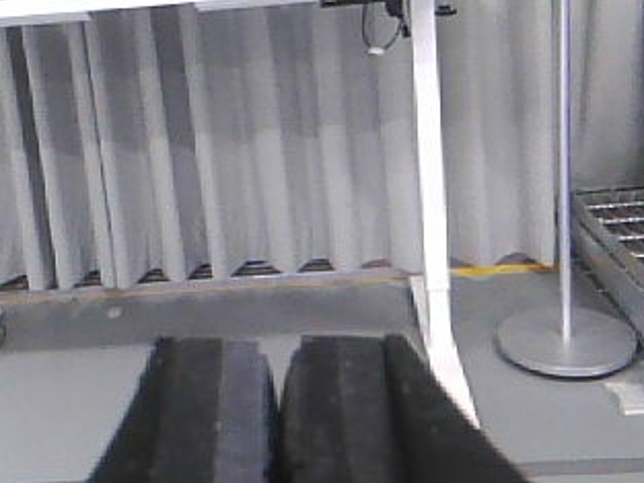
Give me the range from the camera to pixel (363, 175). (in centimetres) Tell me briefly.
Seen from the camera, pixel (363, 175) lies at a depth of 246 centimetres.

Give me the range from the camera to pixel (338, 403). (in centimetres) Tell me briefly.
Seen from the camera, pixel (338, 403) lies at a depth of 11 centimetres.

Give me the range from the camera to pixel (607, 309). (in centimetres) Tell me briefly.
Seen from the camera, pixel (607, 309) lies at a depth of 228 centimetres.

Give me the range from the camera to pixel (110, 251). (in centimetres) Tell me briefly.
Seen from the camera, pixel (110, 251) lies at a depth of 247 centimetres.

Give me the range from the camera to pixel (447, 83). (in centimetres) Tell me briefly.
Seen from the camera, pixel (447, 83) lies at a depth of 238 centimetres.

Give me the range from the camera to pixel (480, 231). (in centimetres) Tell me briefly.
Seen from the camera, pixel (480, 231) lies at a depth of 248 centimetres.

